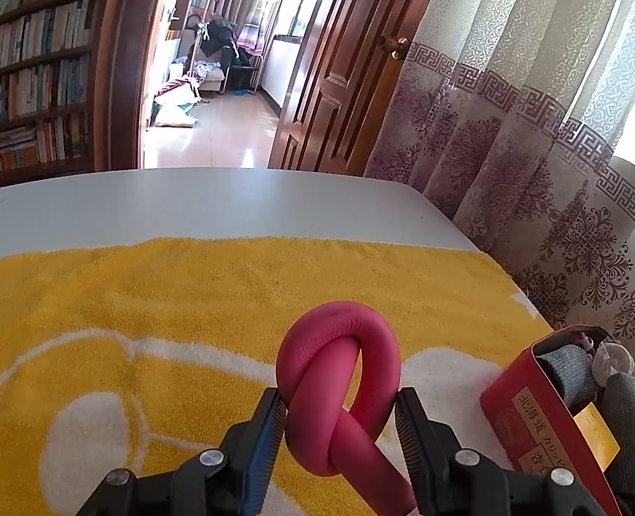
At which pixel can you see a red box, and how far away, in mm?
(525, 405), 163 mm
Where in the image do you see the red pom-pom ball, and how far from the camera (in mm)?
I don't see any red pom-pom ball in this image.
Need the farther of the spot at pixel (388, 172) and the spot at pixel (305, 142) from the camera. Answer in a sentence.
Of the two, the spot at pixel (388, 172) and the spot at pixel (305, 142), the farther is the spot at pixel (305, 142).
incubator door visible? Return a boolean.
false
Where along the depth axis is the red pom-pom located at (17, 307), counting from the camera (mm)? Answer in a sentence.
I can't spot any red pom-pom.
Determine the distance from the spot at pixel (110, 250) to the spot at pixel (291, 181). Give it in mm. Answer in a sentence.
The 3D distance between the spot at pixel (110, 250) and the spot at pixel (291, 181) comes to 260 mm.
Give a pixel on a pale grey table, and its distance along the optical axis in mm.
(176, 199), 338 mm
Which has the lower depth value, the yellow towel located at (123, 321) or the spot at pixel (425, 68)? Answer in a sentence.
Out of the yellow towel located at (123, 321) and the spot at pixel (425, 68), closest to the camera is the yellow towel located at (123, 321).
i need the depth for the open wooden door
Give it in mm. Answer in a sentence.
The open wooden door has a depth from the camera of 1095 mm.
